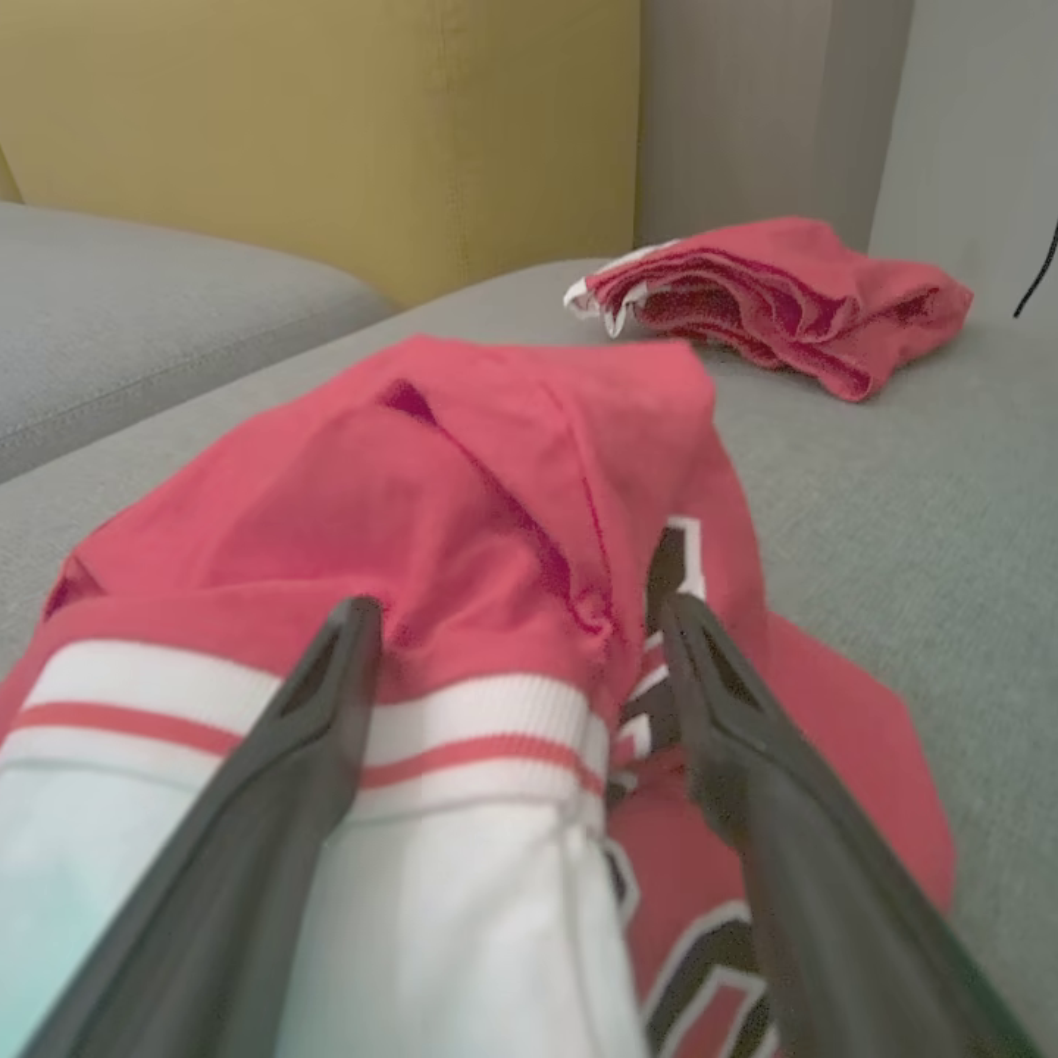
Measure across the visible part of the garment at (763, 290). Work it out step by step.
Actual size ~ 16.9 cm
Edge pixels: (628, 254), (947, 341)
Apparent size = sqrt((947 - 628)**2 + (341 - 254)**2) = 331 px
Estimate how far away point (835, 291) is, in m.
0.311
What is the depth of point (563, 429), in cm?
10.6
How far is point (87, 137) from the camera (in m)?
1.004
